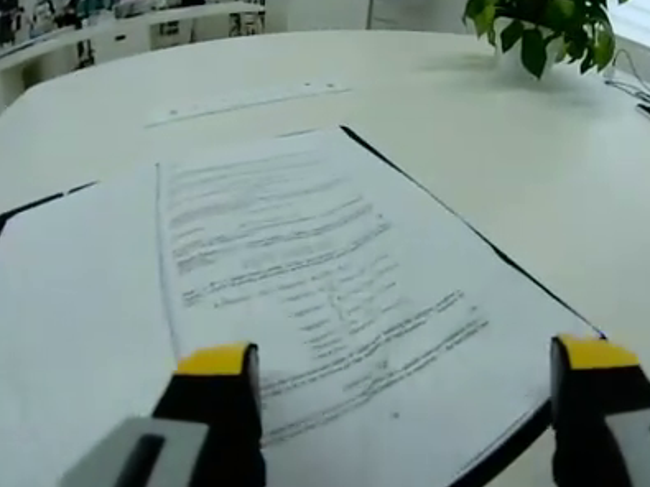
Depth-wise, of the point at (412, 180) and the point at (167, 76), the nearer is the point at (412, 180).
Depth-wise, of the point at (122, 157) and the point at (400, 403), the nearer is the point at (400, 403).
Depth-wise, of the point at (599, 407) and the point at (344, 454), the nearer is the point at (599, 407).
